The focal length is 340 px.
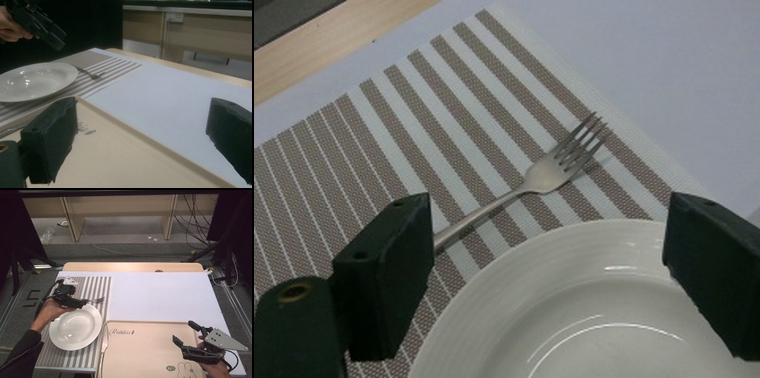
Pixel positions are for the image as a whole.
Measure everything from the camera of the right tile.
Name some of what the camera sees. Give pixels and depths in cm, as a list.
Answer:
- fork (534, 180): 22.6 cm

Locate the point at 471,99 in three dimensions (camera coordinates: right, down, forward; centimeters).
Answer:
(-2.6, -6.7, 26.0)

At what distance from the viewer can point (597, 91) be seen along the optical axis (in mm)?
248

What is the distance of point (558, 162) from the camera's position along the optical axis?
0.23 metres

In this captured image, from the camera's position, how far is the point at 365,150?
10.01 inches

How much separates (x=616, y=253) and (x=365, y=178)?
0.577 ft

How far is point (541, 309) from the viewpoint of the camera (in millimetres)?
171

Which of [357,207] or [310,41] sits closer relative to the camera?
[357,207]

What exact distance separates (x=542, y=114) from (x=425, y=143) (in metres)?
0.09

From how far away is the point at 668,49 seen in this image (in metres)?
0.25

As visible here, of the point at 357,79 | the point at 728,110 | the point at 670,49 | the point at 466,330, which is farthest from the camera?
the point at 357,79

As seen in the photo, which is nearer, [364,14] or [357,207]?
[357,207]

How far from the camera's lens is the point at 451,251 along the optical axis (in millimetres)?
216

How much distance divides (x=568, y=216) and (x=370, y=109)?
173 millimetres

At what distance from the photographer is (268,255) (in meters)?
0.23

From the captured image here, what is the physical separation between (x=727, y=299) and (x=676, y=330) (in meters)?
0.13

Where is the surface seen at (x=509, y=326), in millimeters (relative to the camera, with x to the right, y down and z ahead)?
(1, 68, 167)

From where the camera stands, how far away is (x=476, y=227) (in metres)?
0.22
